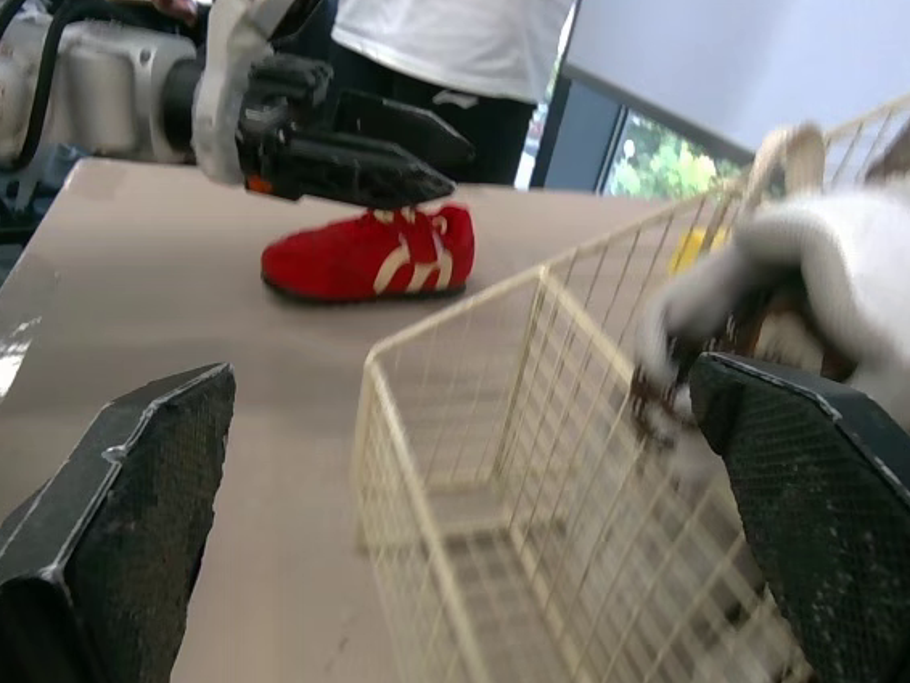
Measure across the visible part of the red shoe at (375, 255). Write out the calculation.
Physical size ≈ 14.8 cm
Endpoints: (263, 262), (473, 249)
Apparent size = √((473 − 263)² + (262 − 249)²) = 210 px
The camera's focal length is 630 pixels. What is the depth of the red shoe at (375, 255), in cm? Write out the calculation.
Distance = focal length × physical size ÷ apparent size = 630 × 14.8 ÷ 210 = 44.4 cm
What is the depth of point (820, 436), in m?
0.072
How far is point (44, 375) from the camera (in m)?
0.345
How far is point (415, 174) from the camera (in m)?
0.288
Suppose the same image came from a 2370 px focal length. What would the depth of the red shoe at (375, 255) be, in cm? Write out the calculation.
Distance = focal length × physical size ÷ apparent size = 2370 × 14.8 ÷ 210 = 167.0 cm
